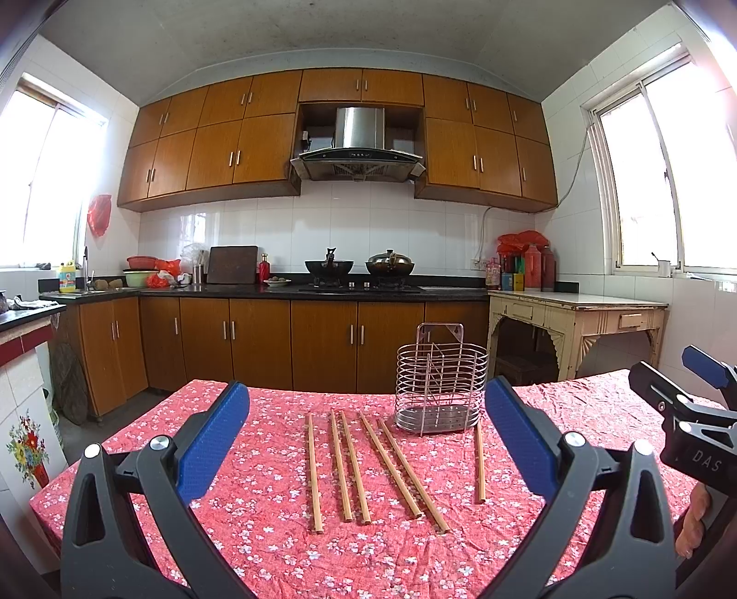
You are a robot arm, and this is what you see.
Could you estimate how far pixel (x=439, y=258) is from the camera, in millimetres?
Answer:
Roughly 2065 millimetres
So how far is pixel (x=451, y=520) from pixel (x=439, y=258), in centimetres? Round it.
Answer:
Roughly 198 centimetres
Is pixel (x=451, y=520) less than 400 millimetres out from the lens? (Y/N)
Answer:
Y
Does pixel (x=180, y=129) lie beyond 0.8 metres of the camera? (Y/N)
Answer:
Y
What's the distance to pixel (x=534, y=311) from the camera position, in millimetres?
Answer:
Roughly 1041 millimetres
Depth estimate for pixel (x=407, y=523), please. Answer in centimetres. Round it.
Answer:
Roughly 21 centimetres
